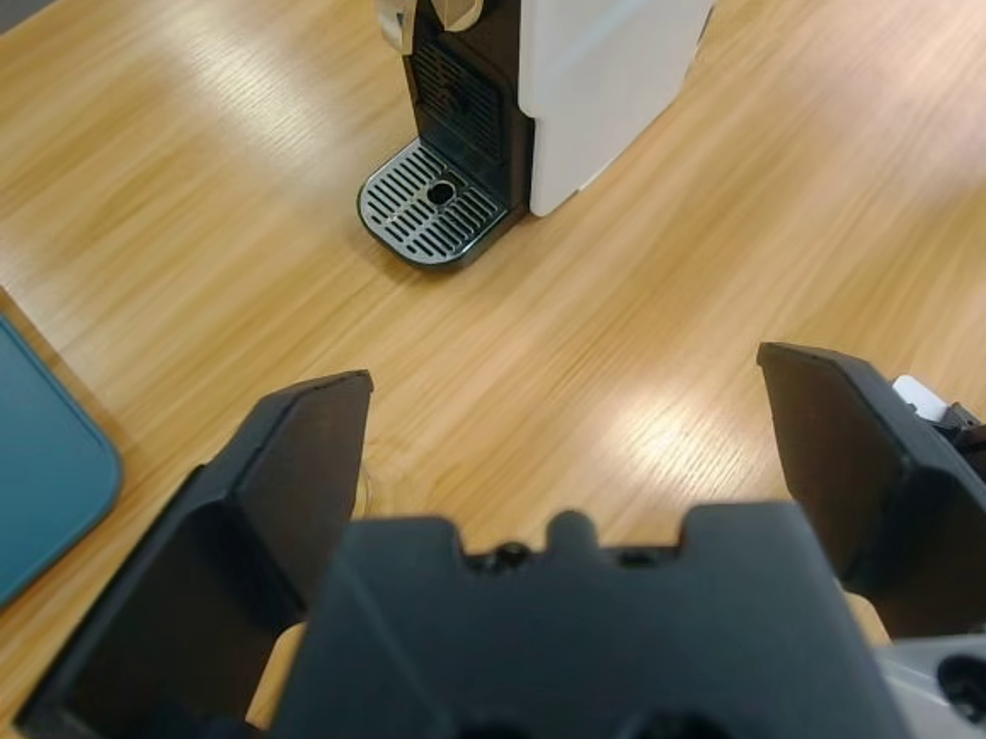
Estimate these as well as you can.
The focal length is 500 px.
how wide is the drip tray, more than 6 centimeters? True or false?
true
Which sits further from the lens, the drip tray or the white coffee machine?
the drip tray
